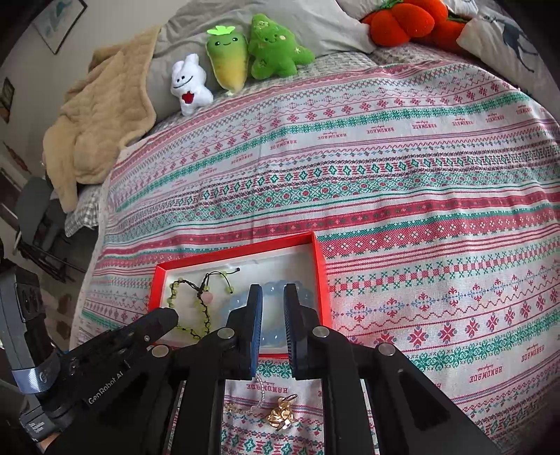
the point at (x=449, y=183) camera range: 177 millimetres
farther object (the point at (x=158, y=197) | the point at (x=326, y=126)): the point at (x=158, y=197)
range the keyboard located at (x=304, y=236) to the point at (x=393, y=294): keyboard not found
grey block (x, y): no grey block in view
